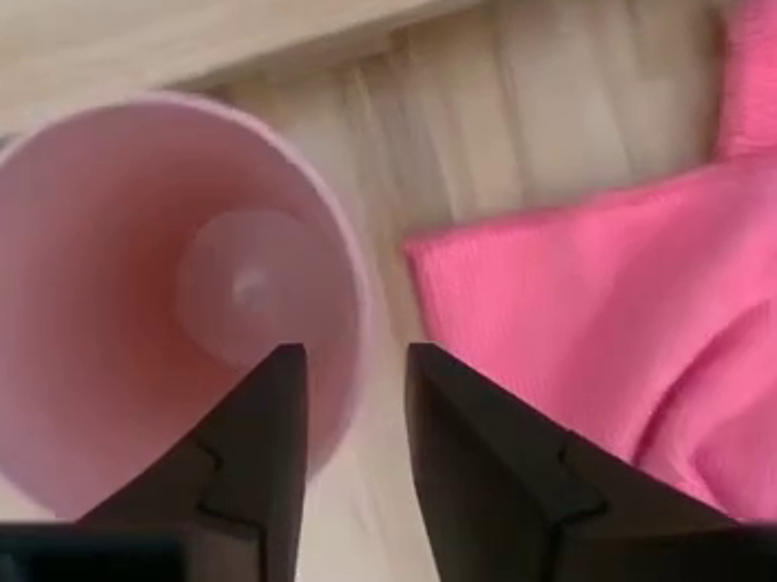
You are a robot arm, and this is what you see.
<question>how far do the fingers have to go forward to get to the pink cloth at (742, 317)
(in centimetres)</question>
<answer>About 8.1 centimetres</answer>
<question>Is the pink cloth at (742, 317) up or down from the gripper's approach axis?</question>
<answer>Down</answer>
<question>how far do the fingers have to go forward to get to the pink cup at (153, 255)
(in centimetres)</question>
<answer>About 9.7 centimetres</answer>
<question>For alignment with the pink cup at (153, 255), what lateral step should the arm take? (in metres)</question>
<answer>Left by 0.052 metres</answer>
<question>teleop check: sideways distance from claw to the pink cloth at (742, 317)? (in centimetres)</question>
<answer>Right by 11.1 centimetres</answer>
